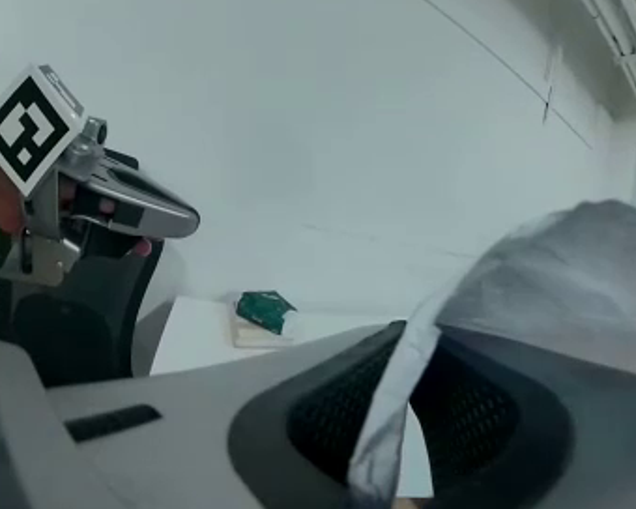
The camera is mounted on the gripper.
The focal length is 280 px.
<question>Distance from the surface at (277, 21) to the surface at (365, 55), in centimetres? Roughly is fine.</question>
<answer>roughly 35 cm</answer>
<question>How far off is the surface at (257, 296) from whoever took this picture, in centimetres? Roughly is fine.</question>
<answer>roughly 86 cm</answer>
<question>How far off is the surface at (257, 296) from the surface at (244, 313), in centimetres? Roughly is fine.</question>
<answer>roughly 6 cm</answer>
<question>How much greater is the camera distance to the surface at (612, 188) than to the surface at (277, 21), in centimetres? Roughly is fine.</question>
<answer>roughly 85 cm</answer>
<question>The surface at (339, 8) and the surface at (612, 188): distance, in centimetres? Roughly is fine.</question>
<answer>roughly 281 cm</answer>
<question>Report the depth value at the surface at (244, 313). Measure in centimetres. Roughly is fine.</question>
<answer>roughly 87 cm</answer>
